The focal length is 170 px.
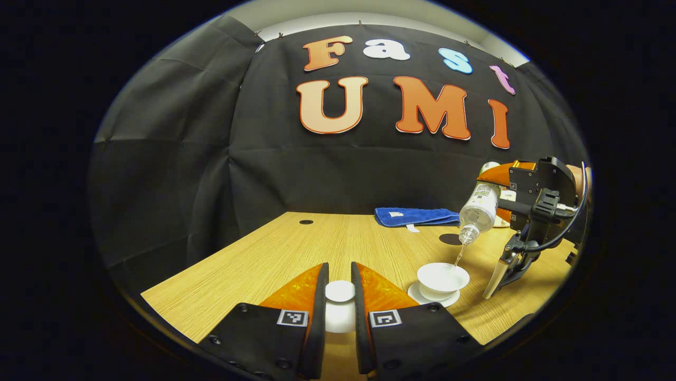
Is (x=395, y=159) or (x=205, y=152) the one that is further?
(x=395, y=159)

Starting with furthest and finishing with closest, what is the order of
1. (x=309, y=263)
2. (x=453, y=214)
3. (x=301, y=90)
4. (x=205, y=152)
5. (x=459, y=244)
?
(x=301, y=90) > (x=453, y=214) > (x=205, y=152) > (x=459, y=244) > (x=309, y=263)

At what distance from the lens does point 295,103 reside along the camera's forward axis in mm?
656

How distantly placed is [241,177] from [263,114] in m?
0.342

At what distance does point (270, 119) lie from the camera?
0.661 meters

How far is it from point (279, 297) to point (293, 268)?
0.812 feet

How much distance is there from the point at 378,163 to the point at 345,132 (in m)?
0.203

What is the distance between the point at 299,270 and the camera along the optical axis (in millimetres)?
299

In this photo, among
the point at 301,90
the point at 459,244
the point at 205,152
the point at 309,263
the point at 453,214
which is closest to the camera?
the point at 309,263

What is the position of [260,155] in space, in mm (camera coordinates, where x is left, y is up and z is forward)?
(343, 190, 673)

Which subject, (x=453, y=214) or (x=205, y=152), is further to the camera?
(x=453, y=214)

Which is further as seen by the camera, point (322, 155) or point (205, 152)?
point (322, 155)

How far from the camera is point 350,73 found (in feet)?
1.912

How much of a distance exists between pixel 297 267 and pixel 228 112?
0.742 metres

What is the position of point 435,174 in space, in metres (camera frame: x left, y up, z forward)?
(-0.425, 0.094, 0.651)

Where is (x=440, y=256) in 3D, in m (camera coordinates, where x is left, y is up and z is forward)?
(-0.254, -0.178, 0.337)

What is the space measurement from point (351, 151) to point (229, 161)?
537 mm

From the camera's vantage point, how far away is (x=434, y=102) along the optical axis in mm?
556

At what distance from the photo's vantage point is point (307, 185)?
0.732 metres

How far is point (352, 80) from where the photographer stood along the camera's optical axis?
59.0 cm

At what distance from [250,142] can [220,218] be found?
392mm

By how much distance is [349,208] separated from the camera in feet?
2.440

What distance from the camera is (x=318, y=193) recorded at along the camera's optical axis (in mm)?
739
